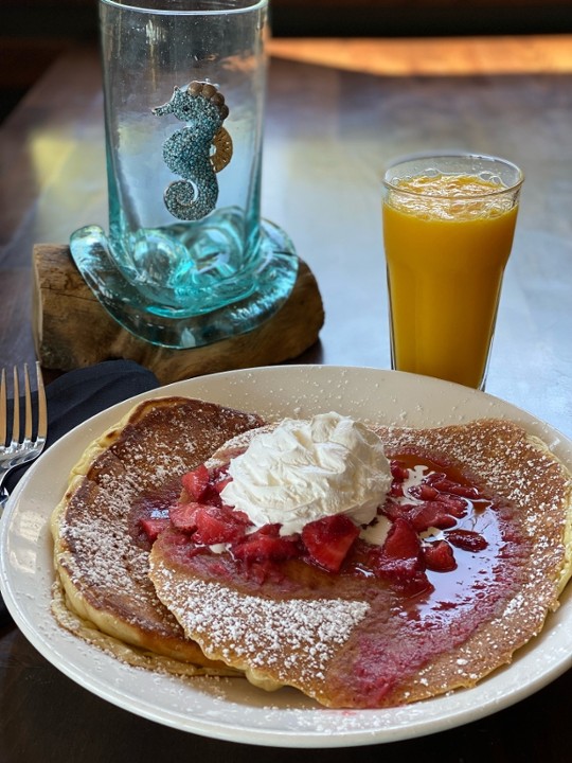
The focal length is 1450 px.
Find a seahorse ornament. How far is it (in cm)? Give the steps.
Position in the image: (196, 149)
Endpoints: (191, 219), (200, 82)
Span in pixels = sqrt((200 - 191)**2 + (219 - 82)**2) = 137 px
Real span ~ 8.0 cm
Distance from the camera = focal length * real span / span in pixels = 1450 * 8.0 / 137 = 84.7 cm
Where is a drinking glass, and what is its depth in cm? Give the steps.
Position in the image: (446, 260)
Endpoints: (438, 376), (454, 154)
Span in pixels = sqrt((454 - 438)**2 + (376 - 154)**2) = 223 px
Real span ~ 12.7 cm
Distance from the camera = focal length * real span / span in pixels = 1450 * 12.7 / 223 = 82.6 cm
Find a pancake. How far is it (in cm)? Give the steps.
Position in the image: (117, 536)
Endpoints: (106, 649), (161, 398)
Span in pixels = sqrt((161 - 106)**2 + (649 - 398)**2) = 257 px
Real span ~ 12.1 cm
Distance from the camera = focal length * real span / span in pixels = 1450 * 12.1 / 257 = 68.3 cm
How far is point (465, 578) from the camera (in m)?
0.67
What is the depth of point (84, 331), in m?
0.88
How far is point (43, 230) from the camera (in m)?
1.06
